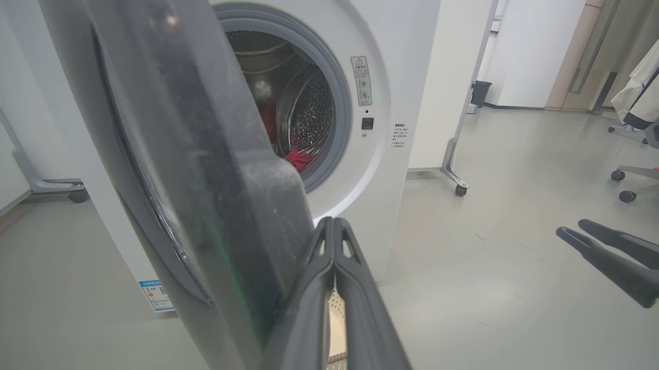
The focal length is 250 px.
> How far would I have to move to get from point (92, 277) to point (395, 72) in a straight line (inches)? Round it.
35 in
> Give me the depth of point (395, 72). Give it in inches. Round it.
15 in
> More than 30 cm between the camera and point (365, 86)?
yes
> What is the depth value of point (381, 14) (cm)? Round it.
34 cm
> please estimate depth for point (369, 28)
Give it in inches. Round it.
14 in
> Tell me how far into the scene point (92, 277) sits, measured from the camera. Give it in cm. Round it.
66 cm
